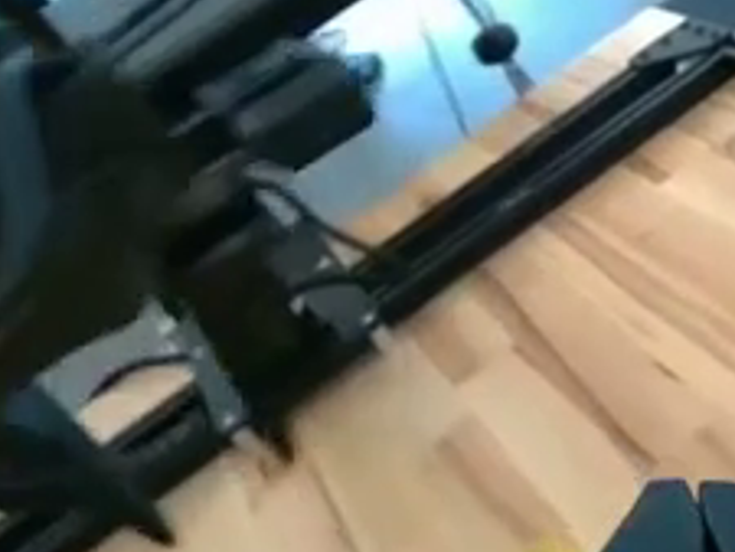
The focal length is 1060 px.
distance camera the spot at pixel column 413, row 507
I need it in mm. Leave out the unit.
574

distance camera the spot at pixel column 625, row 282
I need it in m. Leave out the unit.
0.623

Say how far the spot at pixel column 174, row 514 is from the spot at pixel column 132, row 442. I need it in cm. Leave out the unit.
8.0

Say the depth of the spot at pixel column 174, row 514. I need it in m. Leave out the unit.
0.699

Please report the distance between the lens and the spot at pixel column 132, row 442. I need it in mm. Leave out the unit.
760

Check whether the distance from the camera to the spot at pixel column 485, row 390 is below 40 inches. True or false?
true

